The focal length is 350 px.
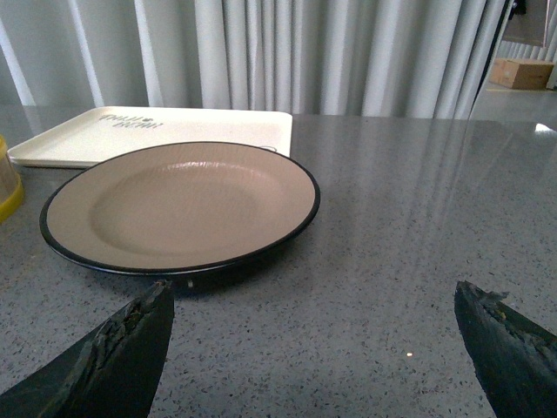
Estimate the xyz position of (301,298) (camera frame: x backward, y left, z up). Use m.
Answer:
(-0.262, -0.017, -0.064)

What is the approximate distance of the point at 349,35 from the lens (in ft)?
2.131

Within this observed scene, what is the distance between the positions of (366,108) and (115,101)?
537 millimetres

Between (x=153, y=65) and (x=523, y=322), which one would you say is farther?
(x=153, y=65)

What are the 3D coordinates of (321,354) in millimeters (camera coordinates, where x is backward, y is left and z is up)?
(-218, -27, -90)

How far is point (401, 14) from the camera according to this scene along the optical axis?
0.623 m

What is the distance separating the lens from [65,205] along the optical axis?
0.921 ft

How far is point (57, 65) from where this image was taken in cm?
74.2

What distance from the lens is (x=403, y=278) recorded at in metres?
0.283

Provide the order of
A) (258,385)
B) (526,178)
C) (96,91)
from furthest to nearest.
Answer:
(96,91) > (526,178) > (258,385)

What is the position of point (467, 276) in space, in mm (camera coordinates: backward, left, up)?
(-287, -158, -53)

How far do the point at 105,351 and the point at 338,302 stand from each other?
0.681 ft

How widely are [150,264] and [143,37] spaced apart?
0.591 meters

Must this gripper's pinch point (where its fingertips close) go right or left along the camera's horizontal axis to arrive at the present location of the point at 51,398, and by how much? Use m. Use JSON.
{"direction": "left", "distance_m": 0.047}

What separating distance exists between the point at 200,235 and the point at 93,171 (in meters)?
0.132

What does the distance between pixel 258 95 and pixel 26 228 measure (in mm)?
495

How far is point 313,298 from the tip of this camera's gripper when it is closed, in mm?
168

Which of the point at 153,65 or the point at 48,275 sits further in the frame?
the point at 153,65

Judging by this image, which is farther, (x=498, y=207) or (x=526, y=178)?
(x=526, y=178)

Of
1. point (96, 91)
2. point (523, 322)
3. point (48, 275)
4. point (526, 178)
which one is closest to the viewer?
point (523, 322)

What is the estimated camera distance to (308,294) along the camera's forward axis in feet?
0.868

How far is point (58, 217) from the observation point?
263 mm

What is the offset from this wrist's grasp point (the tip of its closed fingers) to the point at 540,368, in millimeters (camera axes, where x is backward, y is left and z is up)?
(30, -45, -9)

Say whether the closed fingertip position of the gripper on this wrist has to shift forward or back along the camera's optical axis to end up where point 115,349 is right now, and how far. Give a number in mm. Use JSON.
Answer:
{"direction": "back", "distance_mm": 29}

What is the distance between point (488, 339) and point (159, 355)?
8.4 cm

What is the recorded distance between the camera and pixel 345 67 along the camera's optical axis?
2.249 ft

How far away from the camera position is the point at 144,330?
8.2 centimetres
